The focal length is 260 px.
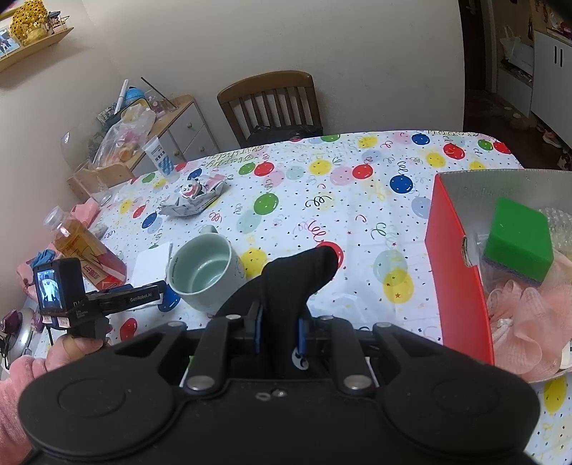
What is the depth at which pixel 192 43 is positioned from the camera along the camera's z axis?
2.886ft

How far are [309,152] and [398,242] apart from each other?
278mm

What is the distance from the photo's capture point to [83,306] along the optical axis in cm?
23.3

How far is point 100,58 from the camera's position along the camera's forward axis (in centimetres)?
83.4

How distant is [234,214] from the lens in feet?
1.48

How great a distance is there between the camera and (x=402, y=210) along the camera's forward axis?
0.35 meters

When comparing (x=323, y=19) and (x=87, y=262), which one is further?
(x=323, y=19)

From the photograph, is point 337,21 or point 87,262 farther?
point 337,21

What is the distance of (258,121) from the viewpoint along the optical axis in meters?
1.17

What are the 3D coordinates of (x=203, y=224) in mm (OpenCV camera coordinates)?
(-138, -35, 460)

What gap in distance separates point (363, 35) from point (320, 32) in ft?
0.59

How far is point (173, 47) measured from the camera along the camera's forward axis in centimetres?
88.7

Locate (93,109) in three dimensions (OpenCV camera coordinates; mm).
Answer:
(-850, -608, 867)

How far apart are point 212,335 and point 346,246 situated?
285 millimetres

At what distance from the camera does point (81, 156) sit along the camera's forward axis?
76.8 centimetres

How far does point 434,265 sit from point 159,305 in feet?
1.24

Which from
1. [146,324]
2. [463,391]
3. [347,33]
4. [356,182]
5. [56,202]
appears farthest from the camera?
[347,33]

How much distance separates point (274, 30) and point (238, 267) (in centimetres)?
104.2

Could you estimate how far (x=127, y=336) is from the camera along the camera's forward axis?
1.141ft

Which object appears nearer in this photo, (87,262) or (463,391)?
(463,391)

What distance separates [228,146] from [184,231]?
983 mm

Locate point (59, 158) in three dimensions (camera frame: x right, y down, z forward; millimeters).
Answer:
(-864, -333, 726)

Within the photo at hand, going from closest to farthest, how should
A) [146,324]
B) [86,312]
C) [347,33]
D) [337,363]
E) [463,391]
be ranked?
[463,391], [337,363], [86,312], [146,324], [347,33]
